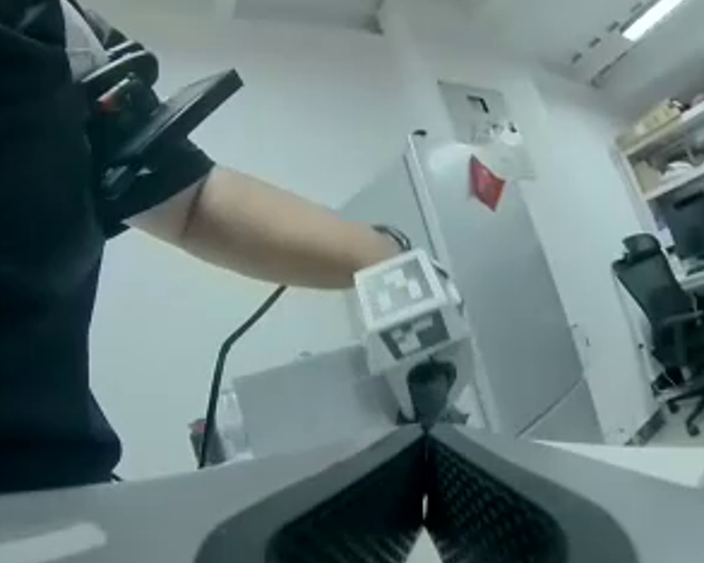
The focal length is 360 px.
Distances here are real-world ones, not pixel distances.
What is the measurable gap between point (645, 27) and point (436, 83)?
1612 millimetres

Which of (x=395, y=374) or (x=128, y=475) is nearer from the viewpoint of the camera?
(x=395, y=374)

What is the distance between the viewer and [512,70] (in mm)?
1816

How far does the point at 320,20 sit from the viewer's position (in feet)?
5.719

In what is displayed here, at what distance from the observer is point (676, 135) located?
199.7 cm

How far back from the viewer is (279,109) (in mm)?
1525

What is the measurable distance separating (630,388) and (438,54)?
1982mm

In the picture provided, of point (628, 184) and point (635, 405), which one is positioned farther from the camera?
point (628, 184)

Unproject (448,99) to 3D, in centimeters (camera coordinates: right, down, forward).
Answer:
(42.7, -85.7, 154.9)

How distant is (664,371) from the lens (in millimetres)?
1816

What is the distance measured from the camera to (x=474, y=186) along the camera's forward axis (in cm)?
95.2

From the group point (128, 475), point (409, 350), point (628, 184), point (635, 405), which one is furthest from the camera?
point (628, 184)

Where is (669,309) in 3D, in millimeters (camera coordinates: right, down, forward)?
(1678, 191, 1500)

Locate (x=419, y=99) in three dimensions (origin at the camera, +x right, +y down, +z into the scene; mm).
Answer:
(300, -881, 1622)

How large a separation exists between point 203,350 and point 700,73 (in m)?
4.257

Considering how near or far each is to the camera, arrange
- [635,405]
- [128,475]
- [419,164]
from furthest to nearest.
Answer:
[635,405]
[128,475]
[419,164]

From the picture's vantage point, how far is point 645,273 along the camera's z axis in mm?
1578

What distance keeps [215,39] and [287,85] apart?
1.381 ft

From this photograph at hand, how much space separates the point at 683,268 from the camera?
1.726 metres

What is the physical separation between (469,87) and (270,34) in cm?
104.5

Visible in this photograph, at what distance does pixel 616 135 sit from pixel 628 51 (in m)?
0.823

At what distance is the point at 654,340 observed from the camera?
144.9 centimetres
